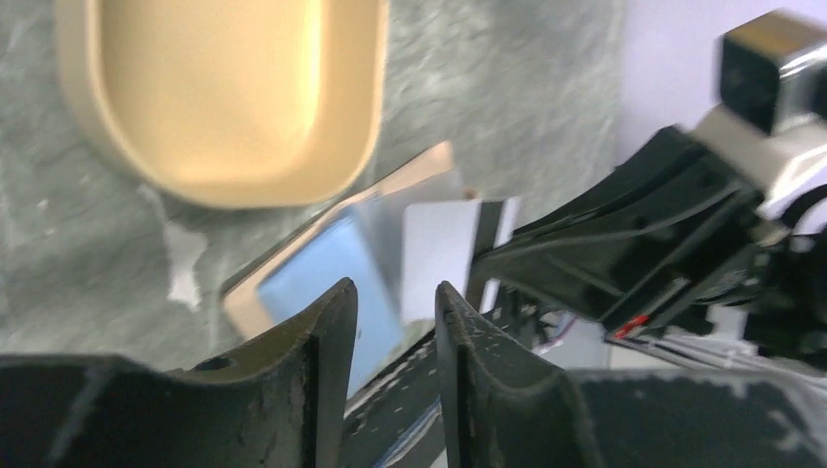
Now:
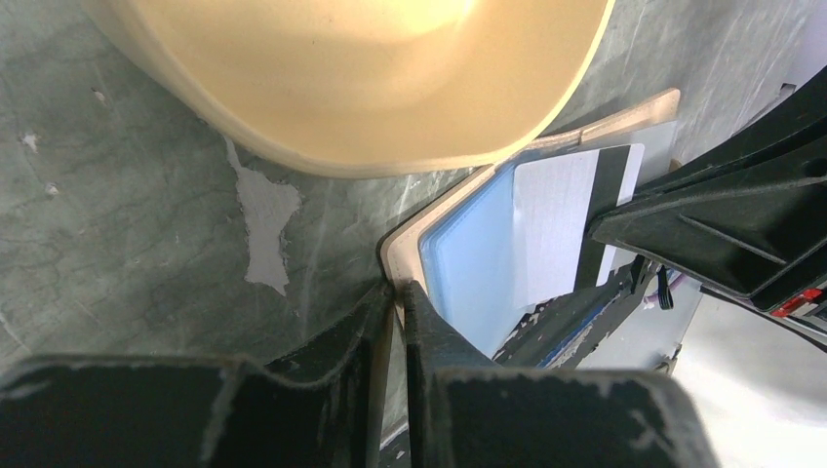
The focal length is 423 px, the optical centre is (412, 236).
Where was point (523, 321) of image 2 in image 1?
[409, 353]
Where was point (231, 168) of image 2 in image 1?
[160, 221]
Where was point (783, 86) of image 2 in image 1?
[613, 167]
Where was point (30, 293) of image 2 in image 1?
[27, 296]
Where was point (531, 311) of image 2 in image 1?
[418, 343]
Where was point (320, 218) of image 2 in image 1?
[222, 257]
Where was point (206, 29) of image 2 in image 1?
[146, 144]
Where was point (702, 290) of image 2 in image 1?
[606, 340]
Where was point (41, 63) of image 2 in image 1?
[55, 164]
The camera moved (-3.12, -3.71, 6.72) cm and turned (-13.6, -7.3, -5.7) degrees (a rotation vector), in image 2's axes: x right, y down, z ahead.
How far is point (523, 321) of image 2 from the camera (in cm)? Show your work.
Match in image 1: (409, 353)
Lens distortion: small
Without the rotation = (409, 353) rotated by (13.6, 7.3, 5.7) degrees = (456, 252)
Parallax in y = 252 - 321 = -69 px
Pixels from centre = 252 - 236 = 16 px
Depth = (focal length * move down - pixels from centre * move ahead) / parallax = (423 * (-3.71) - 16 * 6.72) / (-69) = (-1569.33 - 107.52) / (-69) = -1676.85 / (-69) = 24.3 cm
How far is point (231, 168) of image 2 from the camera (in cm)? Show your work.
Match in image 1: (160, 221)
Lens distortion: small
Without the rotation = (160, 221) rotated by (13.6, 7.3, 5.7) degrees = (227, 100)
Parallax in y = 100 - 168 = -68 px
Pixels from centre = 100 - 236 = -136 px
Depth = (focal length * move down - pixels from centre * move ahead) / parallax = (423 * (-3.71) - (-136) * 6.72) / (-68) = (-1569.33 - (-913.92)) / (-68) = -655.41 / (-68) = 9.6 cm
